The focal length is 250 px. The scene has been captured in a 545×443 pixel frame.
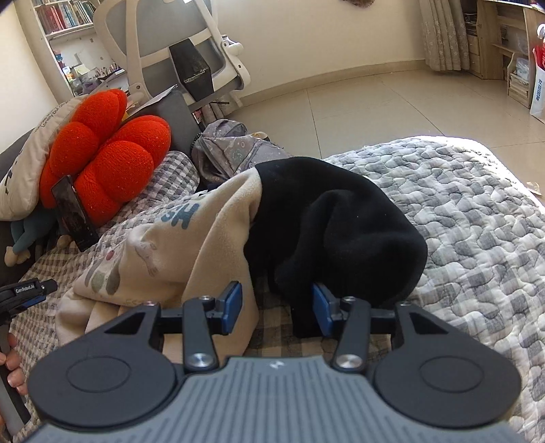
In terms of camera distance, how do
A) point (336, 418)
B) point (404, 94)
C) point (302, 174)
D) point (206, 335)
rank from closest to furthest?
point (336, 418)
point (206, 335)
point (302, 174)
point (404, 94)

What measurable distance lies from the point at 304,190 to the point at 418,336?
0.416 feet

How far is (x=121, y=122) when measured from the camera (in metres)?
0.590

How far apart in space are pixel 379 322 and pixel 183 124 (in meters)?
0.803

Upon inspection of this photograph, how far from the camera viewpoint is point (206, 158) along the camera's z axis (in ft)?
2.298

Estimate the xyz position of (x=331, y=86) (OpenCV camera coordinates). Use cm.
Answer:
(44.3, -109.0, 173.6)

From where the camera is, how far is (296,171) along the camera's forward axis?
17.6 centimetres

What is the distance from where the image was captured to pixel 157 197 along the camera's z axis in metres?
0.538

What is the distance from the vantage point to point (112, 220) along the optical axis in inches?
18.36

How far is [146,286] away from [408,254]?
8.38 inches

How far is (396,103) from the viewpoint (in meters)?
1.261

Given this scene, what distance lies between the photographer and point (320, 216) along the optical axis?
0.159 m

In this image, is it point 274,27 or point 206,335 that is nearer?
point 206,335

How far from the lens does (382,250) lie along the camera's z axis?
13.7cm

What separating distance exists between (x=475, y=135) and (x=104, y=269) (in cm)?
137.1

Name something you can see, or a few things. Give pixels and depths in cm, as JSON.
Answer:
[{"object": "office chair", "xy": [133, 42], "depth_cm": 61.6}, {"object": "backpack", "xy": [234, 150], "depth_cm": 73.3}, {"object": "checked quilt", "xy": [476, 221], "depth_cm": 18.3}, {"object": "black garment", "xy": [340, 221], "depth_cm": 15.5}, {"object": "cream garment", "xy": [170, 245], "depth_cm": 20.2}]

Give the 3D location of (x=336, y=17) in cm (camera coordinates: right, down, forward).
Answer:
(47.9, -162.6, 143.0)
